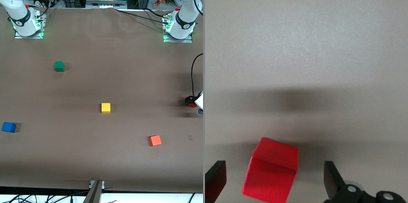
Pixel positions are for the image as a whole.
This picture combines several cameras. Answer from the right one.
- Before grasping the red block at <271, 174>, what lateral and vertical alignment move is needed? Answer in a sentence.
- Correction is 4 mm to the left and 12 mm down.
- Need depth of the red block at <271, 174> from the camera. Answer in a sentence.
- It's roughly 168 mm from the lens.
